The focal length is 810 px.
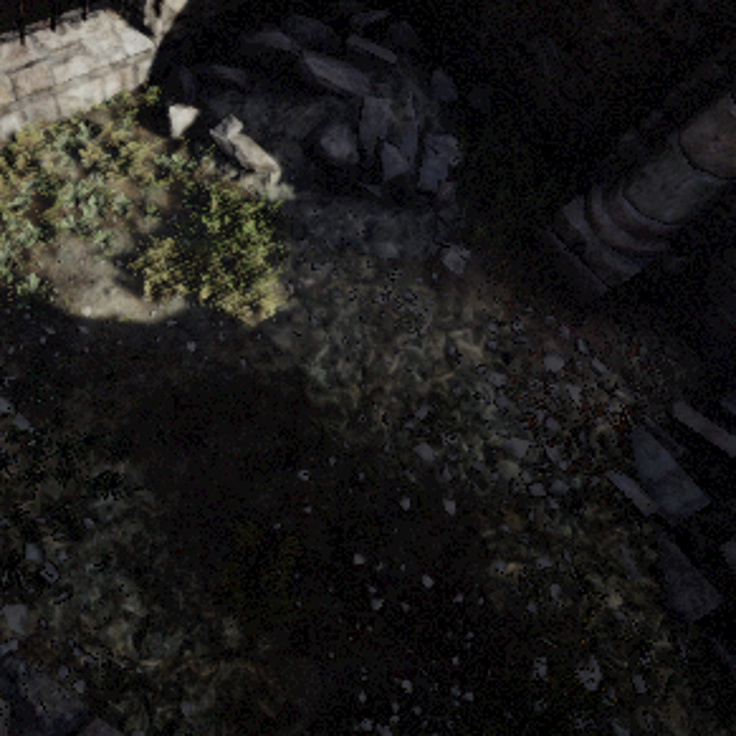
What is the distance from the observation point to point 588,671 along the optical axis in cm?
819

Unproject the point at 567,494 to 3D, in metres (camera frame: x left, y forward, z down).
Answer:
(-1.87, 8.71, 1.16)

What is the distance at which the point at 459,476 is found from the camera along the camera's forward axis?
8450 millimetres

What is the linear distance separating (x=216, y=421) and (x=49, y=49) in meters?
4.15

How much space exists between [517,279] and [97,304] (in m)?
4.65

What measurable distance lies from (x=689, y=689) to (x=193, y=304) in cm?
579

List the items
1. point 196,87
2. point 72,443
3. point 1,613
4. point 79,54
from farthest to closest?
point 196,87 > point 79,54 > point 72,443 > point 1,613

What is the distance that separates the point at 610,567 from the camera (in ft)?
28.4

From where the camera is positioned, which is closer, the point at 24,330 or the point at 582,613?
the point at 24,330

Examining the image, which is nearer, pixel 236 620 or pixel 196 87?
pixel 236 620

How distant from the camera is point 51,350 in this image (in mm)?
7500

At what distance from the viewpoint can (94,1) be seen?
893 cm

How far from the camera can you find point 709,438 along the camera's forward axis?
910cm

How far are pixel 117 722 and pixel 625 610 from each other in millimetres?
4760

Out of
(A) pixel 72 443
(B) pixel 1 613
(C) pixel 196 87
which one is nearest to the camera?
(B) pixel 1 613

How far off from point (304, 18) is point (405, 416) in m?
4.72

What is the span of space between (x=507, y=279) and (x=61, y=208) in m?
4.92

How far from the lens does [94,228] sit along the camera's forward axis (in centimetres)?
802

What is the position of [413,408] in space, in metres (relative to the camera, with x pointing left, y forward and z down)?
(-0.39, 8.54, 0.35)

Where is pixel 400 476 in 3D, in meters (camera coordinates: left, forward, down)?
(-0.25, 8.25, 0.99)

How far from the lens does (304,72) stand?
28.6ft

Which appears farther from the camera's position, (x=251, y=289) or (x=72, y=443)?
(x=251, y=289)

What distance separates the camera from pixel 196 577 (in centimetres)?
732
